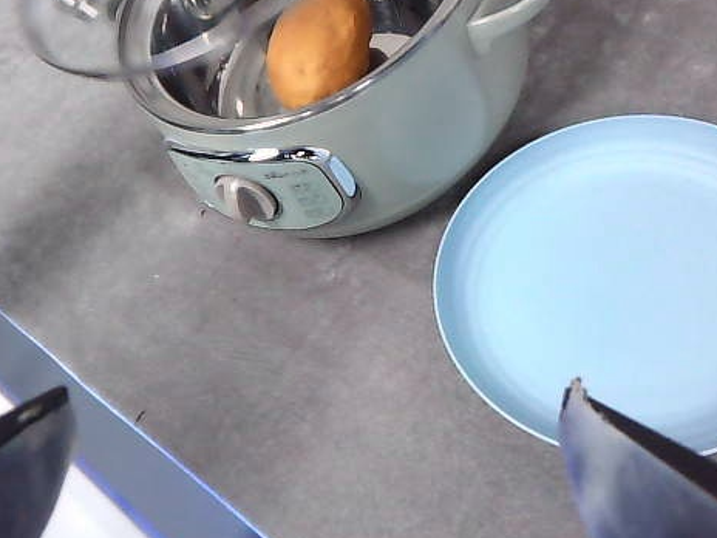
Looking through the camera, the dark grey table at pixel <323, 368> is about forty-three centimetres away.
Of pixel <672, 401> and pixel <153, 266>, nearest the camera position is pixel <672, 401>.
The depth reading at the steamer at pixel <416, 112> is thirty-seven centimetres.
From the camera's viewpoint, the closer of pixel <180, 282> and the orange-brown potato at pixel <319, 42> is the orange-brown potato at pixel <319, 42>.
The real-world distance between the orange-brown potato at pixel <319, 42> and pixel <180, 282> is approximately twenty centimetres.
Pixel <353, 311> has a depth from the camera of forty-five centimetres.
